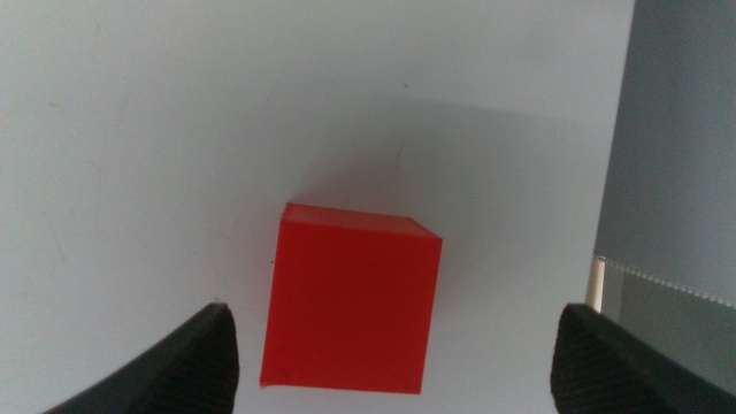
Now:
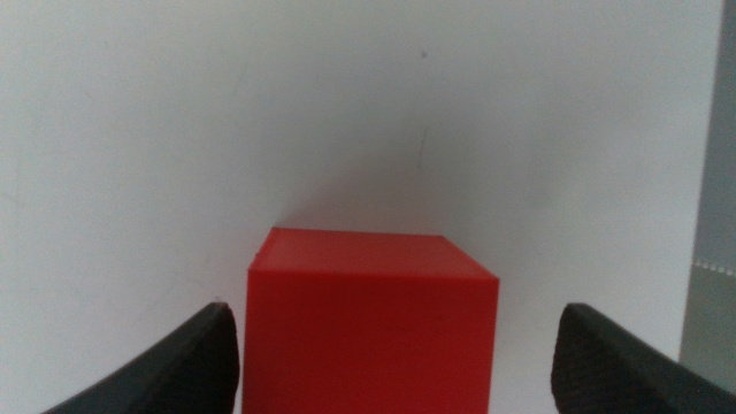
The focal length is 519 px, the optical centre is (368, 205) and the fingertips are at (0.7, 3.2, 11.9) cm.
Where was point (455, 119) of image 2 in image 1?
[425, 133]
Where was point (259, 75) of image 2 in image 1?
[285, 91]
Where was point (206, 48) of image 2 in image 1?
[248, 69]
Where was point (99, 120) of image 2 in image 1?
[166, 115]
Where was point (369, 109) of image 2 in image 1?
[364, 122]
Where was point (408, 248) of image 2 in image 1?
[385, 222]
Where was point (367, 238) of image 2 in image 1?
[356, 214]
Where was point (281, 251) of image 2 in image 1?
[299, 213]
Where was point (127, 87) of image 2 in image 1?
[188, 93]
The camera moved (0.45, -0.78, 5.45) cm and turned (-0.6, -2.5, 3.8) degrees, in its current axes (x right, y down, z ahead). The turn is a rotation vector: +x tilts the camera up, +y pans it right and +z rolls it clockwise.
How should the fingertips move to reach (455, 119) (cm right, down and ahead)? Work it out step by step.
Same point in image 1: (425, 133)
Lens distortion: small
With the camera's turn undone = (425, 133) rotated by (0.6, 2.5, -3.8) degrees = (443, 123)
Parallax in x = 443 - 455 = -12 px
Pixels from centre = 443 - 368 = 75 px
Depth = (focal length * move right - pixels from centre * move ahead) / parallax = (519 * 0.45 - 75 * 5.45) / (-12) = (233.55 - 408.75) / (-12) = -175.2 / (-12) = 14.6 cm
Right of the camera = (x - centre x) * depth / focal length = (455 - 368) * 14.6 / 519 = 2.4 cm
Down from the camera = (y - centre y) * depth / focal length = (119 - 205) * 14.6 / 519 = -2.4 cm
Offset = (right, down, depth) - fingertips = (2.4, -2.4, 14.6) - (0.7, 3.2, 11.9) = (1.7, -5.6, 2.7) cm
If I closed now, would that point be between the fingertips? no
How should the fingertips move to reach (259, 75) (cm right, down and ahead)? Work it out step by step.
Same point in image 1: (285, 91)
Lens distortion: small
With the camera's turn undone = (285, 91) rotated by (0.6, 2.5, -3.8) degrees = (300, 91)
Parallax in x = 300 - 259 = 41 px
Pixels from centre = 300 - 368 = -68 px
Depth = (focal length * move right - pixels from centre * move ahead) / parallax = (519 * 0.45 - (-68) * 5.45) / 41 = (233.55 - (-370.6)) / 41 = 604.15 / 41 = 14.7 cm
Right of the camera = (x - centre x) * depth / focal length = (259 - 368) * 14.7 / 519 = -3.1 cm
Down from the camera = (y - centre y) * depth / focal length = (75 - 205) * 14.7 / 519 = -3.7 cm
Offset = (right, down, depth) - fingertips = (-3.1, -3.7, 14.7) - (0.7, 3.2, 11.9) = (-3.8, -6.9, 2.8) cm
If I closed now, would that point be between the fingertips? no
